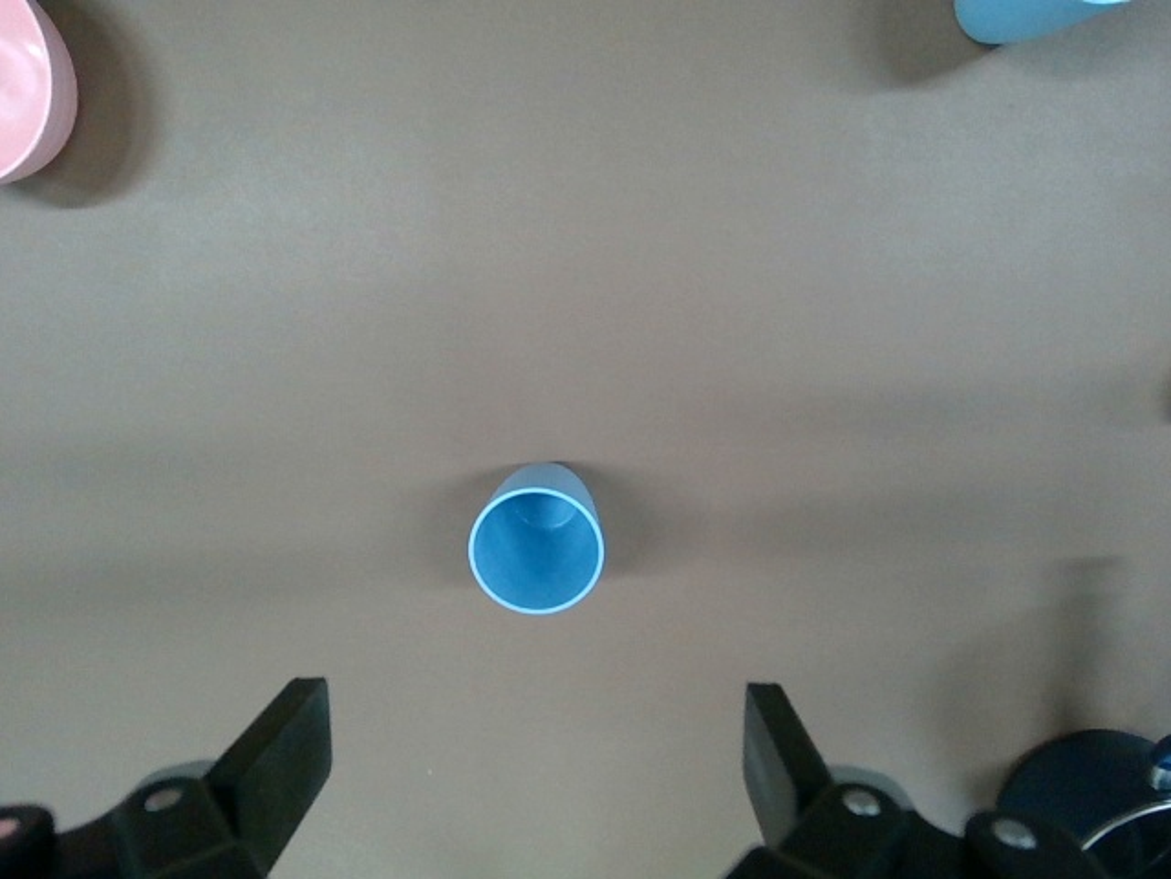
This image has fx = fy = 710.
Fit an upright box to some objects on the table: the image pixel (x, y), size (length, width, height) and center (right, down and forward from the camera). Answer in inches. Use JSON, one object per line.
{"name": "blue cup", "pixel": [537, 546], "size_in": [3.2, 3.1, 4.0], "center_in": [-1.2, 2.1, 18.4]}

